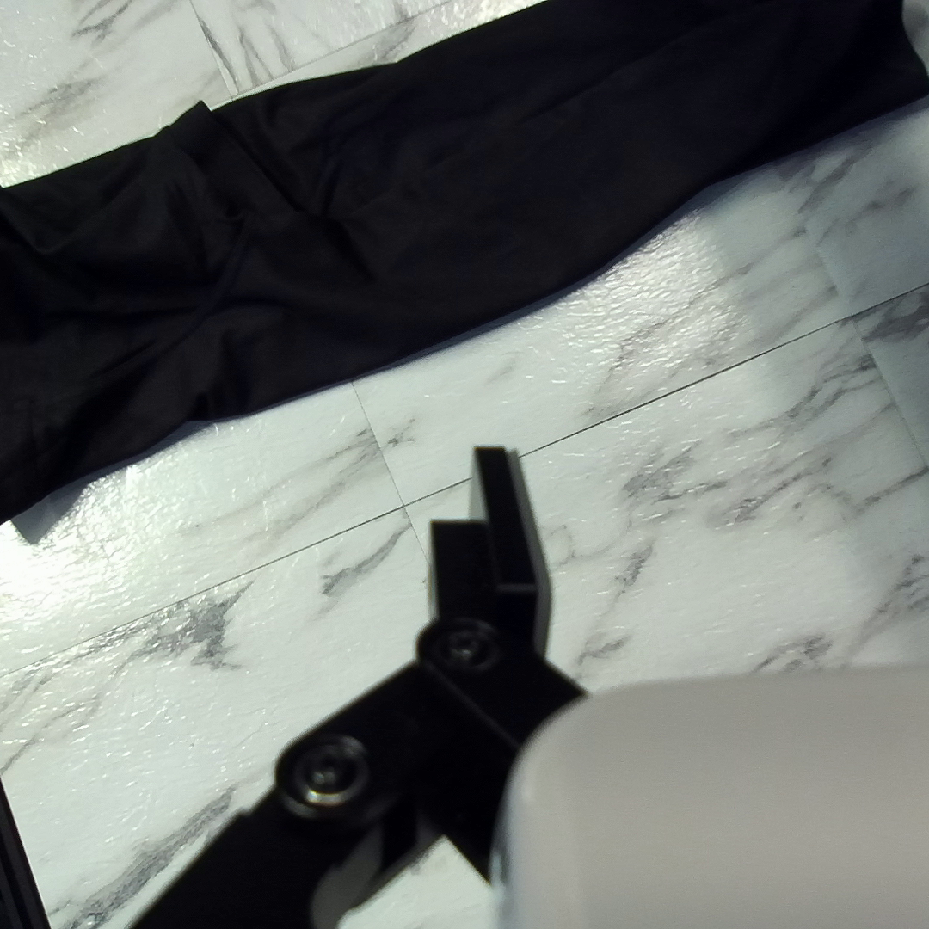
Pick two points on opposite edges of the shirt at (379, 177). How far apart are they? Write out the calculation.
Actual size ≈ 19.6 cm
Endpoints: (349, 71), (428, 348)
Size in the image = sqrt((428 - 349)^2 + (348 - 71)^2) = 288 px
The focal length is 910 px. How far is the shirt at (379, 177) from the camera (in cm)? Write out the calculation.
Distance = focal length * actual size / size in the image = 910 * 19.6 / 288 = 61.9 cm
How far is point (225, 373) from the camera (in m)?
0.578
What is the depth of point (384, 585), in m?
0.575
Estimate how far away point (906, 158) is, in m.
0.579
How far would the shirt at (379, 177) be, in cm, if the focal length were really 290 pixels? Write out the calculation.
Distance = focal length * actual size / size in the image = 290 * 19.6 / 288 = 19.7 cm
